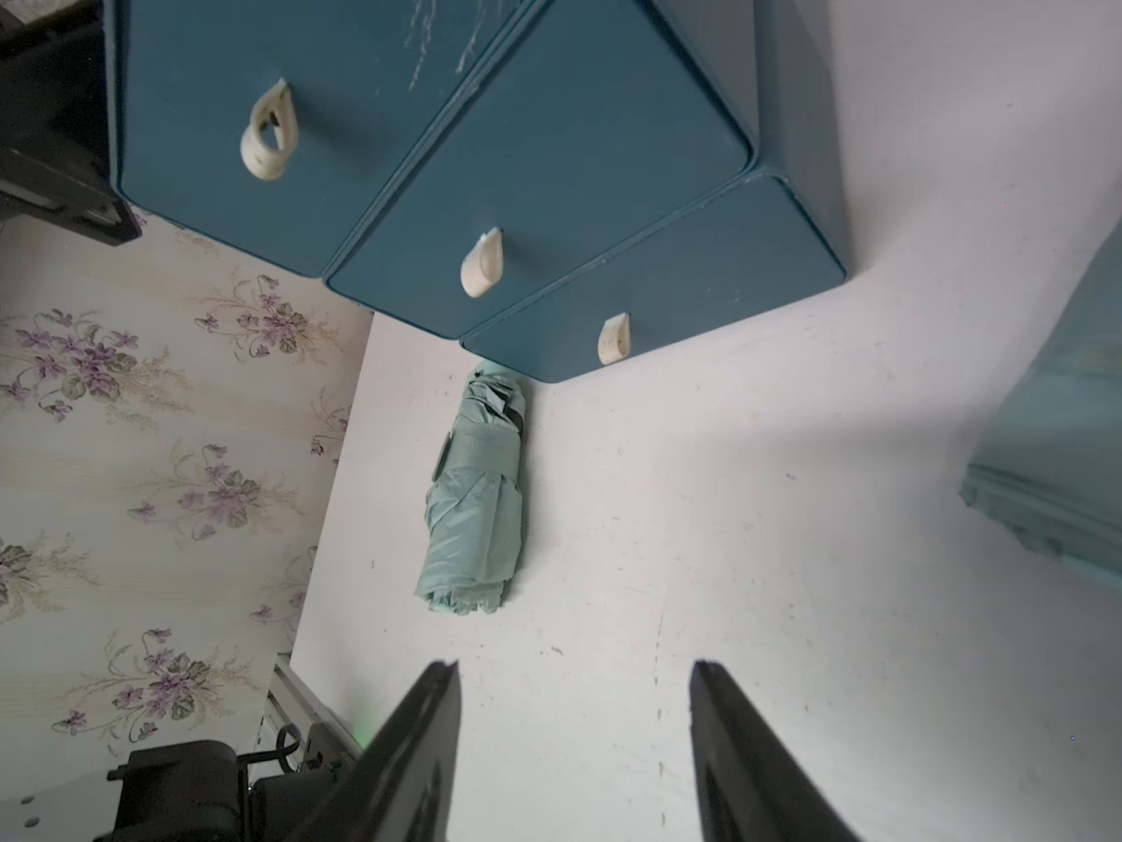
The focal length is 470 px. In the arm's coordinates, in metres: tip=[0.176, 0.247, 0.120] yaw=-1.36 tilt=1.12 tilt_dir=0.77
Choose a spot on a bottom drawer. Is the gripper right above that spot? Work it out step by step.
Bottom drawer: at (739, 258)
Going straight down, the gripper lands at: (804, 668)
Gap right in the image ≈ 0.018 m (measured parallel to the ground, though from here the point appears left of the landing spot)
Gap up in the image ≈ 0.131 m
Image right, in the arm's axes = (cos(yaw), sin(yaw)) = (cos(-1.36), sin(-1.36)) = (0.209, -0.978)
Image up, in the arm's axes = (-sin(yaw), cos(yaw)) = (0.978, 0.209)
Move = gap right * image right + gap up * image up = 0.018 * (0.209, -0.978) + 0.131 * (0.978, 0.209) = (0.132, 0.010) m
Target = tip + move = (0.176, 0.247) + (0.132, 0.010) = (0.308, 0.257) m
Length of the move = sqrt(0.132^2 + 0.010^2) = 0.132 m
Lined up (within 0.02 m)? 0.132 >= 0.02, so no
